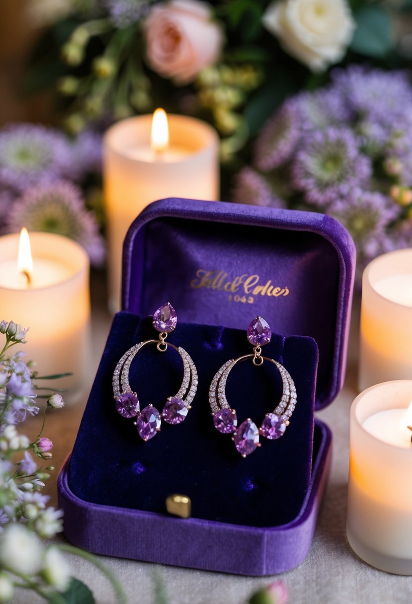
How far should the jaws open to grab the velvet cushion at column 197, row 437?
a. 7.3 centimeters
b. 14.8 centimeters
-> a
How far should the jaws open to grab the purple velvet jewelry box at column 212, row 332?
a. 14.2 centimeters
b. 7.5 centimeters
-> b
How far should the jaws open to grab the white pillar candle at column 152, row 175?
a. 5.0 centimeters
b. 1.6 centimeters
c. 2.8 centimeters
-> a
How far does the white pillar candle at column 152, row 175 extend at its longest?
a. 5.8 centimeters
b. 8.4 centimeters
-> b
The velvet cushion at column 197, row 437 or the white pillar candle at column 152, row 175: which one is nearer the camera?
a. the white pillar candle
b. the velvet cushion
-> b
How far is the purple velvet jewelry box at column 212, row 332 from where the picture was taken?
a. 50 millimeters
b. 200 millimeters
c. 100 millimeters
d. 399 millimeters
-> d
